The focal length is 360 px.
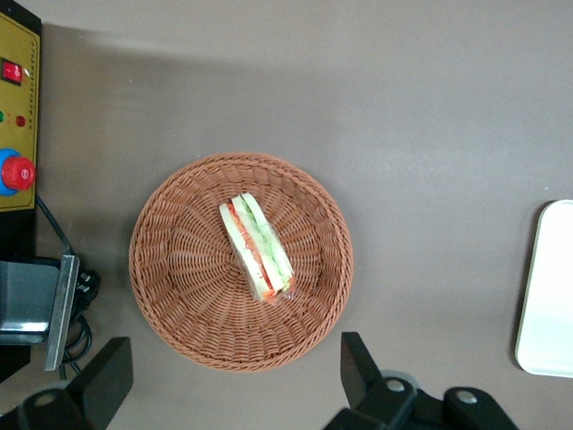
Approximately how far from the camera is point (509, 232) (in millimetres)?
523

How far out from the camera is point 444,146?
511mm

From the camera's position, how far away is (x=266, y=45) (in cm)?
49.8

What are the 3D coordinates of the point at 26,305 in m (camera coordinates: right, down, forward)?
(-0.335, 0.117, 0.460)

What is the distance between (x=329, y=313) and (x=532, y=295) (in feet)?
1.030

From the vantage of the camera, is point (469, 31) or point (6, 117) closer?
point (6, 117)

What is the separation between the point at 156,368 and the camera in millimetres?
535

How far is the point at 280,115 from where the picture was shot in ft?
1.659

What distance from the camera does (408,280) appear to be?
528 mm

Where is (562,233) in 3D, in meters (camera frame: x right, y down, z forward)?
(0.405, 0.027, 0.520)

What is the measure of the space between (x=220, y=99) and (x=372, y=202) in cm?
26.1

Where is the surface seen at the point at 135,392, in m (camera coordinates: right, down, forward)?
(-0.229, 0.269, 0.538)

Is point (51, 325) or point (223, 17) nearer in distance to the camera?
point (51, 325)

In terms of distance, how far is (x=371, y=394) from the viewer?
0.104m

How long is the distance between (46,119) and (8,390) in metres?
0.407

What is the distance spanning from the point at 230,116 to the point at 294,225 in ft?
0.583

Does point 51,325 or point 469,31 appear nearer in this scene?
point 51,325

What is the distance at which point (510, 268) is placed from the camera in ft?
1.730

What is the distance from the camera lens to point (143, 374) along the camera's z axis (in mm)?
536

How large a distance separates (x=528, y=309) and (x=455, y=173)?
232 millimetres

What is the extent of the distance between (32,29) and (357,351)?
0.571 metres
